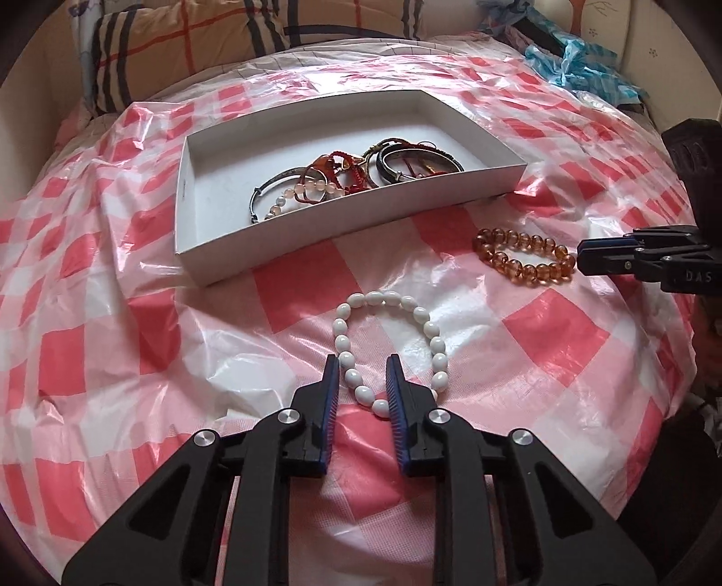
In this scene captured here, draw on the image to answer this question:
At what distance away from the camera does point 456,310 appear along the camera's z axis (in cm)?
15.0

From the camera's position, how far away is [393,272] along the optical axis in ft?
0.545

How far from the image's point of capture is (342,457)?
0.088m

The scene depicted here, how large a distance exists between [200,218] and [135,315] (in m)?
0.097

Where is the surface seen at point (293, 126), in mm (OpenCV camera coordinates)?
(-72, -185, 261)

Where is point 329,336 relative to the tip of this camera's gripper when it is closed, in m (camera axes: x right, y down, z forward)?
(-0.015, -0.013, 0.014)

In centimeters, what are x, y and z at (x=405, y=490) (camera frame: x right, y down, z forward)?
(1.6, 6.8, 7.8)

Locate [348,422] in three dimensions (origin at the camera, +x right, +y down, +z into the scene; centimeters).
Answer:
(-0.4, 5.1, 10.2)

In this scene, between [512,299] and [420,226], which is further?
[420,226]

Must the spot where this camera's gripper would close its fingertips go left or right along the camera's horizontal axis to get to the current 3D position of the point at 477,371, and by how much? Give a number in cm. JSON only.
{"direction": "right", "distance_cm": 5.7}

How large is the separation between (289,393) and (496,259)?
0.151 m

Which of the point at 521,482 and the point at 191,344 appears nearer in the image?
the point at 521,482

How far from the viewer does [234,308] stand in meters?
0.154

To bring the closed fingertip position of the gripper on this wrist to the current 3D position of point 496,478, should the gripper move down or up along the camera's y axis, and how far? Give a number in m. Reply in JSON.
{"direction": "down", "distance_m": 0.022}

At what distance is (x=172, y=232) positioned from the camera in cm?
17.5

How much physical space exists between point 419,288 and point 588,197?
25.8cm

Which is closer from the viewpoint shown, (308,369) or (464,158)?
(308,369)

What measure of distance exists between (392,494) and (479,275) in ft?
0.446

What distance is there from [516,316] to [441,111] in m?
0.267

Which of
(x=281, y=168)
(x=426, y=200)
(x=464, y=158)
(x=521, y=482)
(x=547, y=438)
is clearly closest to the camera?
(x=521, y=482)

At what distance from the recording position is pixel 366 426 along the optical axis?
0.100 metres

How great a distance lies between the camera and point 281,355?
0.129m

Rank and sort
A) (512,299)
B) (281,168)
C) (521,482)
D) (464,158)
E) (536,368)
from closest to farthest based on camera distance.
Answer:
1. (521,482)
2. (536,368)
3. (512,299)
4. (281,168)
5. (464,158)

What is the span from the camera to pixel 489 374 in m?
0.118

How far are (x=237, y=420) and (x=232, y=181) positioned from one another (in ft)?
0.681

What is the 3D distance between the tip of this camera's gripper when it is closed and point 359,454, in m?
0.048

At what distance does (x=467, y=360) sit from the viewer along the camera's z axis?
12.7 cm
